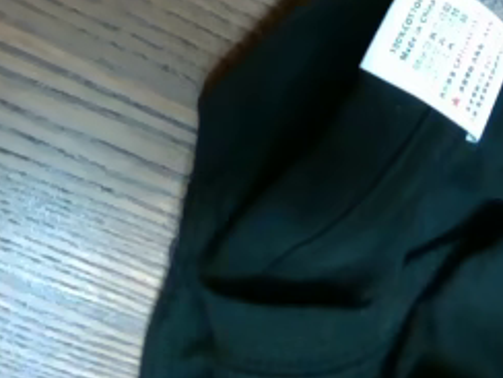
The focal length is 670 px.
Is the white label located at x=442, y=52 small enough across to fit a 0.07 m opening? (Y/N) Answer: Y
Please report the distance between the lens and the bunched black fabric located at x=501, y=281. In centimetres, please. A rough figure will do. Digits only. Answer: 20
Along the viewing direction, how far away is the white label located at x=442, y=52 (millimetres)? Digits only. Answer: 168
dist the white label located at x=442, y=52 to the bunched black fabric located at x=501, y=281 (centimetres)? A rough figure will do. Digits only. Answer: 8
